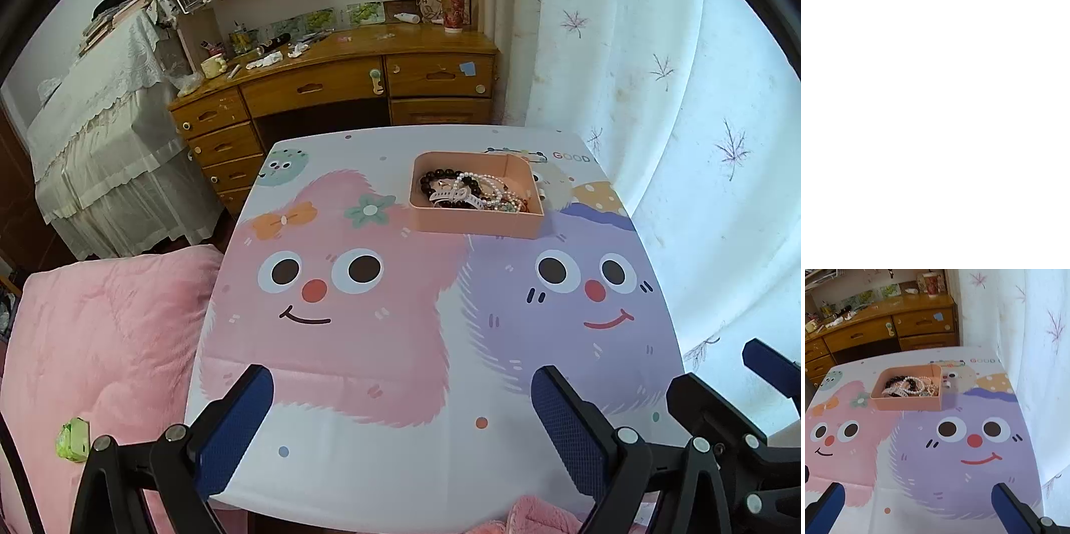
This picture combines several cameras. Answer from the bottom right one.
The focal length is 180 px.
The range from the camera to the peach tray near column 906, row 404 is 41.5 centimeters.
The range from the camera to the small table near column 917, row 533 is 23.8 centimeters.
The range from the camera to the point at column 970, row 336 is 64.0 centimeters.
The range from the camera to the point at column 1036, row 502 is 25.4 centimeters.
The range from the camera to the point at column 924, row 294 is 108.8 centimeters.
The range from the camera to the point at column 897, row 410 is 43.5 centimeters.
